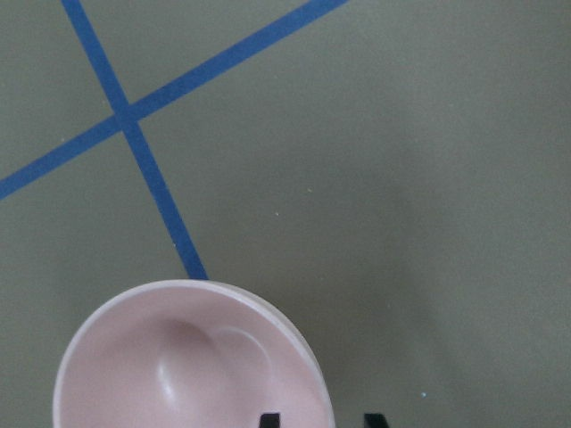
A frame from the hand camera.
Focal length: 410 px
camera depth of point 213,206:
21.7 cm
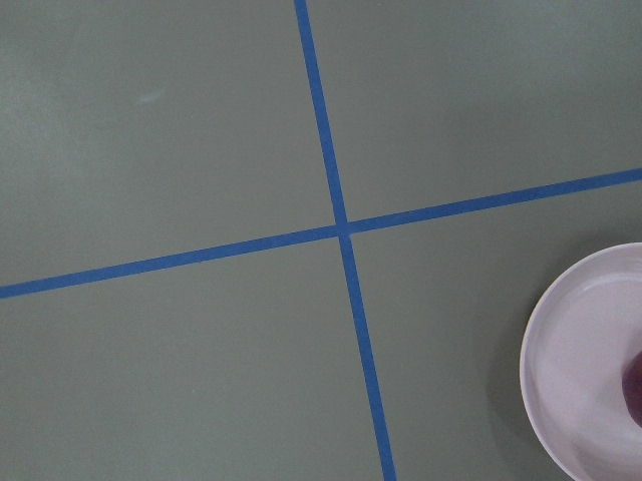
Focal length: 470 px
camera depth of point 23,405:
38.8 cm
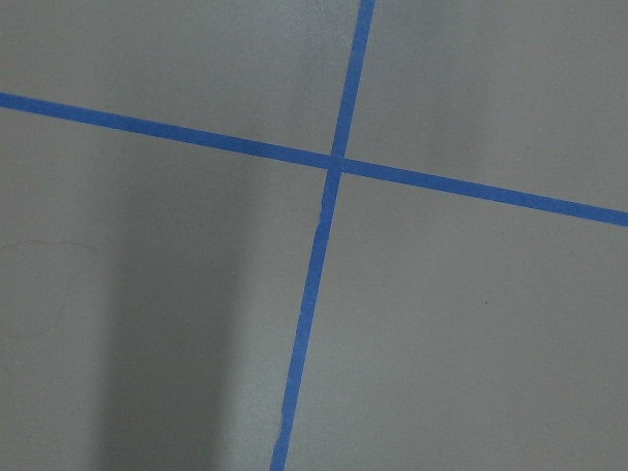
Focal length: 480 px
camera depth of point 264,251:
34.1 cm
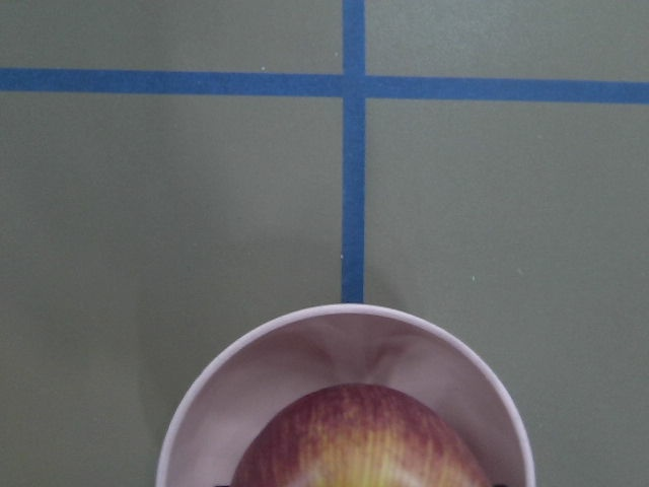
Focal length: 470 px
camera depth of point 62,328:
20.4 cm
